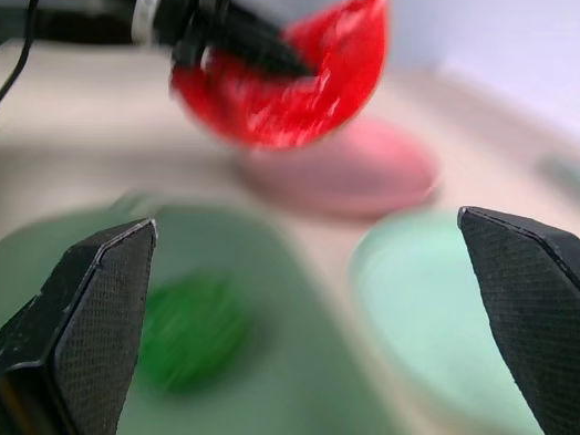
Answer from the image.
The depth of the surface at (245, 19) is 26.2 centimeters.
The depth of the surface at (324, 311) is 28.5 centimeters.
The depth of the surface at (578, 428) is 6.7 centimeters.
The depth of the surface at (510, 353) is 8.3 centimeters.
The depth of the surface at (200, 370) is 21.6 centimeters.
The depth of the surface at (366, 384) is 24.6 centimeters.
